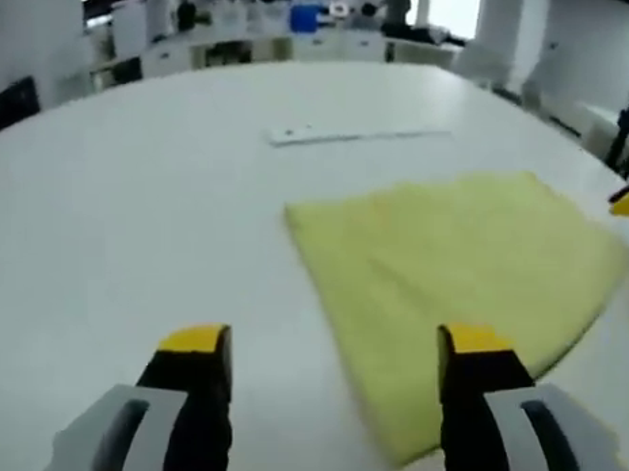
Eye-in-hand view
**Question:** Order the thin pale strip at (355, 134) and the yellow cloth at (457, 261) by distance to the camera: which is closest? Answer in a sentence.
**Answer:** In this photo, of the thin pale strip at (355, 134) and the yellow cloth at (457, 261), the one closer to the camera is the yellow cloth.

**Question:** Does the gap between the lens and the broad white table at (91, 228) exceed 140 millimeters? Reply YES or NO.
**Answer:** YES

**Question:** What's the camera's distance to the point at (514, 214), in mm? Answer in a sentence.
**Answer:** From where the picture was taken, the point at (514, 214) is about 262 millimeters away.

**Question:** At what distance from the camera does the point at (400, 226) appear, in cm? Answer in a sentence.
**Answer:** Looking through the camera, the point at (400, 226) is about 24.6 centimeters away.

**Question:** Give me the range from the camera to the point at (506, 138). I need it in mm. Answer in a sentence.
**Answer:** The range from the camera to the point at (506, 138) is 434 millimeters.

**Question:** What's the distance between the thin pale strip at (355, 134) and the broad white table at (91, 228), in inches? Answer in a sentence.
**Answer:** The real-world distance between the thin pale strip at (355, 134) and the broad white table at (91, 228) is approximately 14.1 inches.

